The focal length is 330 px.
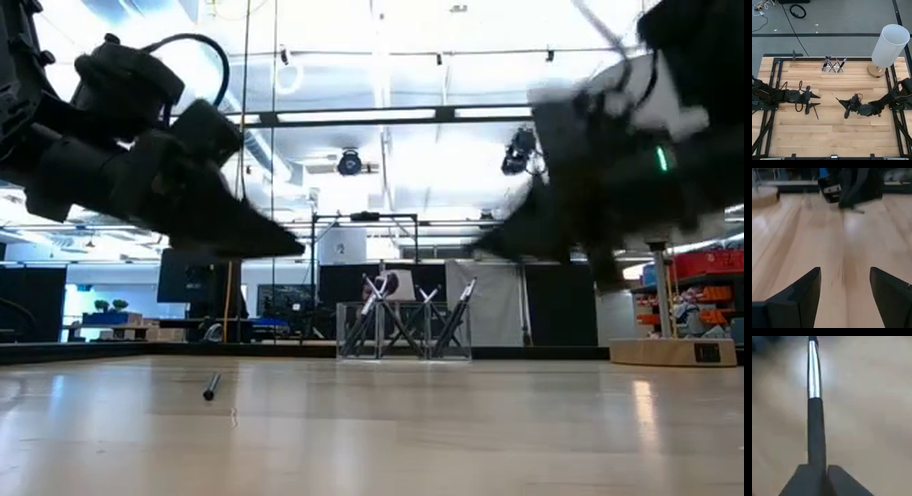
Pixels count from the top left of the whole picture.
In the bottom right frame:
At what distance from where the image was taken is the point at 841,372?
415mm

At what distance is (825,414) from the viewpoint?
34.2 cm

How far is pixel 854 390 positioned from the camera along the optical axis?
0.37m

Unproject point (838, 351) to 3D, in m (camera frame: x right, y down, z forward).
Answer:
(0.007, -0.091, 0.474)

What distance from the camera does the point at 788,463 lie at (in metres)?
0.29

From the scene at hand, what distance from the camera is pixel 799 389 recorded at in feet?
1.34

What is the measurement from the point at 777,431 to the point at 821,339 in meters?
0.25

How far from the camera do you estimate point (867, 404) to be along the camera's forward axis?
0.34m

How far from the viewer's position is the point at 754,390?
439mm

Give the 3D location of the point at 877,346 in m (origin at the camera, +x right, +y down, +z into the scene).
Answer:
(0.058, -0.093, 0.456)

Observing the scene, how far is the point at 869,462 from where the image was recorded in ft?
0.88
